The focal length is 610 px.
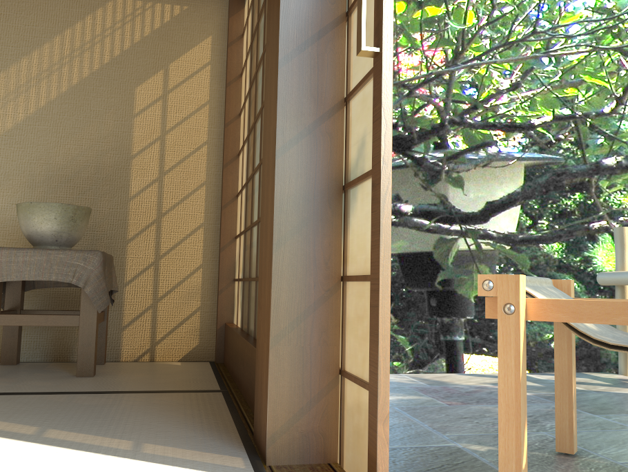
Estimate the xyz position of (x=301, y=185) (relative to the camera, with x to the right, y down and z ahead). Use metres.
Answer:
(-0.03, -0.14, 1.65)

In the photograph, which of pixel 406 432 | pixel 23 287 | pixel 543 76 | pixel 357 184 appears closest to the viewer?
pixel 357 184

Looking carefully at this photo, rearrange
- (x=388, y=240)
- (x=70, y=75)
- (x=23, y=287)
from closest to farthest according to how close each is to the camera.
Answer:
(x=388, y=240)
(x=23, y=287)
(x=70, y=75)

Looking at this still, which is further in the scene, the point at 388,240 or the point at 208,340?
the point at 208,340

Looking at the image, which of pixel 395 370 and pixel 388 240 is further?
pixel 395 370

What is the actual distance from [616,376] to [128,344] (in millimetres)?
3189

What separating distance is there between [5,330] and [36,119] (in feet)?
3.95

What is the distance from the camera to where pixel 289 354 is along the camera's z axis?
1605 millimetres

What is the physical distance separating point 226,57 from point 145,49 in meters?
0.48

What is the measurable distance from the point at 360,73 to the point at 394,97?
22.9 ft

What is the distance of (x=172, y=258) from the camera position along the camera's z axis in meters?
3.62

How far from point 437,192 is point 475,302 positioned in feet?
4.88

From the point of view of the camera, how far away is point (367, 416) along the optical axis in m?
1.43

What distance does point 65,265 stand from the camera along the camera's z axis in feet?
9.38

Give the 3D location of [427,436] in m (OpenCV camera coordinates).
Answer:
(0.43, 0.76, 2.34)

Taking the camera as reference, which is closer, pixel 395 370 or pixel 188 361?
pixel 188 361

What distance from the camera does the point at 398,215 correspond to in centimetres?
818

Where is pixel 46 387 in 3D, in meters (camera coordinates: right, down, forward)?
(-1.12, 0.63, 2.57)

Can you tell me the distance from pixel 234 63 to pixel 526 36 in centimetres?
513

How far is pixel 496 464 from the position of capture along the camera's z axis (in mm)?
1987

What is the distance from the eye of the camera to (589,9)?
23.3 ft

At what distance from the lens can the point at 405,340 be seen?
800cm

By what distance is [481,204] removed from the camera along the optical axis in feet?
25.2
